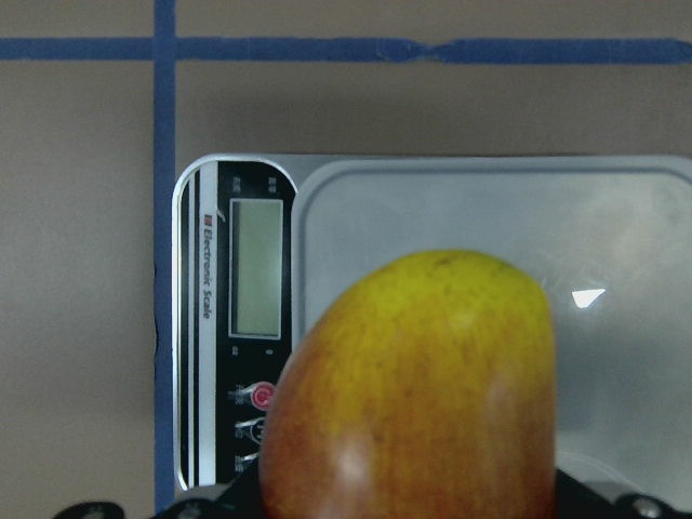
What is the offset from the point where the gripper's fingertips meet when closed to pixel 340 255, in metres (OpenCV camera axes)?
(-0.016, -0.060, 0.020)

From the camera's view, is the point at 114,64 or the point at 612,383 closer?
the point at 612,383

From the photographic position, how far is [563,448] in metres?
0.176

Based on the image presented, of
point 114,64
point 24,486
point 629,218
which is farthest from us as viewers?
point 24,486

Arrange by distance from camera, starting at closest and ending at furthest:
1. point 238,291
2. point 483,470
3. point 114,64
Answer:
1. point 483,470
2. point 238,291
3. point 114,64

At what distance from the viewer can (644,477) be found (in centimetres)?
17.5

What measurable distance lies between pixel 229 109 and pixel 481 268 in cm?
14.5

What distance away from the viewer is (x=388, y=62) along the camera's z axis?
20.8cm

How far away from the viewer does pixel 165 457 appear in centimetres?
23.3

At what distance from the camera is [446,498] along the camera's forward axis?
9.1 centimetres

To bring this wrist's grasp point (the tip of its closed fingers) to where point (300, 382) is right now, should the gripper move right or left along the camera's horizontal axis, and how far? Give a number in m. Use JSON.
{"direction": "left", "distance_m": 0.023}

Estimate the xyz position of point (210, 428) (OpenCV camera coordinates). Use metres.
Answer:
(-0.057, 0.069, 0.206)

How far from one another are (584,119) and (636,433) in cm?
12.0

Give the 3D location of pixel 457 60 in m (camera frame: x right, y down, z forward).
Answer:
(0.044, -0.082, 0.205)

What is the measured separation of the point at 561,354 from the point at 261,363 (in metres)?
0.113

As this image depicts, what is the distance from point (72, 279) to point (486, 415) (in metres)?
0.203

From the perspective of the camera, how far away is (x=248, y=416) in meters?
0.203

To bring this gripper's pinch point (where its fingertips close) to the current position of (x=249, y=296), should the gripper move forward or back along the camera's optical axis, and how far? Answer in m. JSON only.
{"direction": "forward", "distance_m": 0.039}

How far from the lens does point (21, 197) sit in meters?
0.229

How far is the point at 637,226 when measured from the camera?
168 mm

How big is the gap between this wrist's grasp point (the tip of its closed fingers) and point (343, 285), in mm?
55

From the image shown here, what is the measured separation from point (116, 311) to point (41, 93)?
0.340 ft

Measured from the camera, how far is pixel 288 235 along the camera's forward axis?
195 millimetres

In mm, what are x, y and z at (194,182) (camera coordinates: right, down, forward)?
(-61, -31, 198)

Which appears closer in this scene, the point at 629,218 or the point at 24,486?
the point at 629,218

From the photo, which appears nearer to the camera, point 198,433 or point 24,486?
point 198,433
